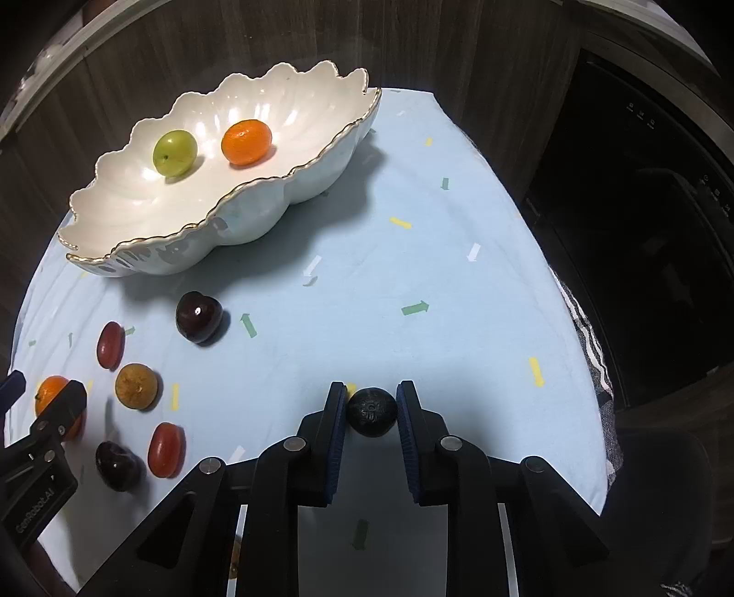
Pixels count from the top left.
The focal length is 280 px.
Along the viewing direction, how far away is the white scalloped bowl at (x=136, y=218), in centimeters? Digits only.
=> 18.3
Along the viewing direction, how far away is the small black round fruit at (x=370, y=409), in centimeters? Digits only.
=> 11.6
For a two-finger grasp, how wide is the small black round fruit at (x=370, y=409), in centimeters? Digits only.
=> 2.2
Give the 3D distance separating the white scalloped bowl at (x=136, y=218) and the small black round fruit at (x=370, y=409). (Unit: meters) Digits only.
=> 0.262
